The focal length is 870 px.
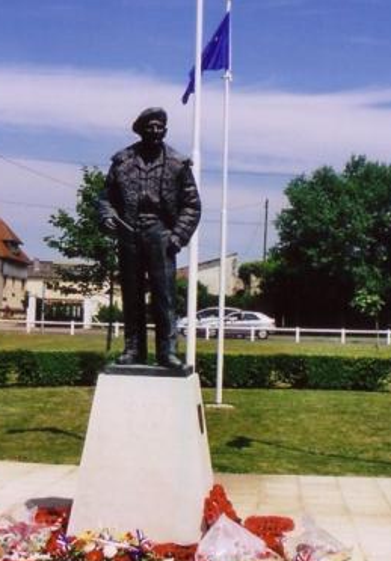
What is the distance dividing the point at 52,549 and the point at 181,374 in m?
1.81

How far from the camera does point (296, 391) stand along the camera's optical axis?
67.9 feet

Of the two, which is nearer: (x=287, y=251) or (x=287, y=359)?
(x=287, y=359)

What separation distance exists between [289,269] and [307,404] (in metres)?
30.6

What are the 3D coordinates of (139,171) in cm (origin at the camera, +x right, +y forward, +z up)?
(-52, 798, 102)

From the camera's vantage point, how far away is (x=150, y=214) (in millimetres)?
7941

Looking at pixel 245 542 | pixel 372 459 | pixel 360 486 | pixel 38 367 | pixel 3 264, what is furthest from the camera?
pixel 3 264

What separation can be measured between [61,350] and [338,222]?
96.9 ft

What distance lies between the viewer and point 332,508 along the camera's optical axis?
9.66 m

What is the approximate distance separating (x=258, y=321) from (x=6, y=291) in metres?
18.5

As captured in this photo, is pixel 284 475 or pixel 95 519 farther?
pixel 284 475

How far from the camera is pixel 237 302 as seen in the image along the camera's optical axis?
51786 millimetres

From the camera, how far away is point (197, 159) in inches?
474

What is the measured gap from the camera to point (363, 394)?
20576 mm

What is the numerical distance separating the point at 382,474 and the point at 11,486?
492cm

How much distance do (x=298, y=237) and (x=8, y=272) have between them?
16.9 m

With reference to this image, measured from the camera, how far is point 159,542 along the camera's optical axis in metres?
7.48

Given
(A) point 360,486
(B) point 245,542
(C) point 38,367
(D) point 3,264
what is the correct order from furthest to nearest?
(D) point 3,264 → (C) point 38,367 → (A) point 360,486 → (B) point 245,542

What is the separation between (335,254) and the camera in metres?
46.9

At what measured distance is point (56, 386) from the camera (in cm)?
2029

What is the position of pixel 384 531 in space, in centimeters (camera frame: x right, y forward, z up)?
(184, 874, -245)

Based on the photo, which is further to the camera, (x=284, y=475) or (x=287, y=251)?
(x=287, y=251)

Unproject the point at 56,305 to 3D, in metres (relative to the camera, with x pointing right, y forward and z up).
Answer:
(-7.92, 49.35, -1.41)
